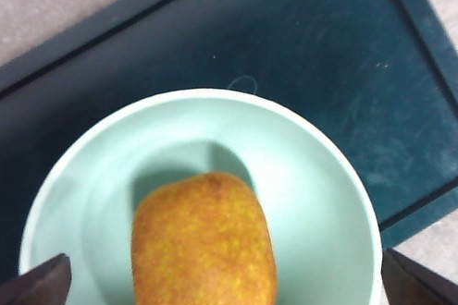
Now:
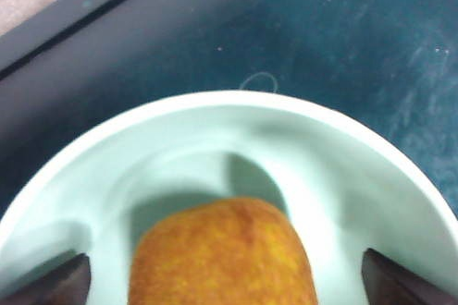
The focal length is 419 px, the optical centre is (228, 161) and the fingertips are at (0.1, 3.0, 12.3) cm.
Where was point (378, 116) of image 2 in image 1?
[334, 113]
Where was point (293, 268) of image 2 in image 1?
[251, 216]
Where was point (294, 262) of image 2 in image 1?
[251, 212]
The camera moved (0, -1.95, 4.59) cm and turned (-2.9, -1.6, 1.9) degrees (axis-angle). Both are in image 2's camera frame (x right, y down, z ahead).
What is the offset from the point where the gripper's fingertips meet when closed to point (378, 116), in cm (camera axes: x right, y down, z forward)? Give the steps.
Match in image 1: (334, 113)
Lens distortion: small
Corrected for the turn = (334, 113) rotated by (2.9, 1.6, -1.9) degrees = (345, 87)
Parallax in x = 345 - 378 = -33 px
Pixels from centre = 345 - 228 = 117 px
Depth = (focal length * move right - pixels from centre * move ahead) / parallax = (419 * 0 - 117 * 4.59) / (-33) = (0 - 537.03) / (-33) = -537.03 / (-33) = 16.3 cm
Right of the camera = (x - centre x) * depth / focal length = (378 - 228) * 16.3 / 419 = 5.8 cm
Down from the camera = (y - centre y) * depth / focal length = (116 - 161) * 16.3 / 419 = -1.8 cm
Offset = (right, down, depth) - fingertips = (5.8, -1.8, 16.3) - (0.1, 3.0, 12.3) = (5.7, -4.8, 4.0) cm
Between the fingers? no
